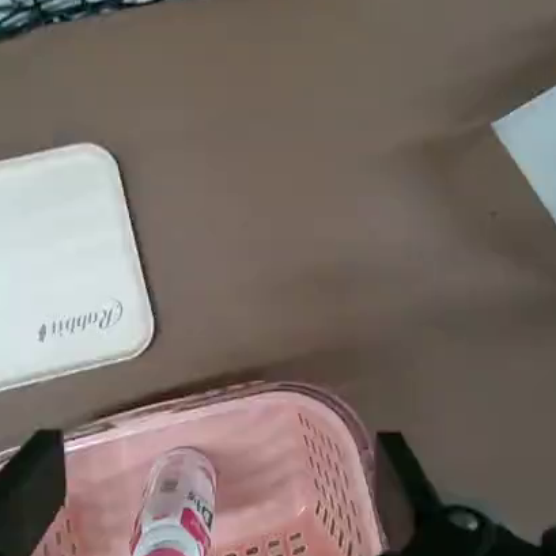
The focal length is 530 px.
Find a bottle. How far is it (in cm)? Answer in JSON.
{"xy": [170, 530], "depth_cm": 36.3}
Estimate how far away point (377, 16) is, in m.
0.56
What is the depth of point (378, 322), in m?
0.55
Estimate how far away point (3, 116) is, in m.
0.53
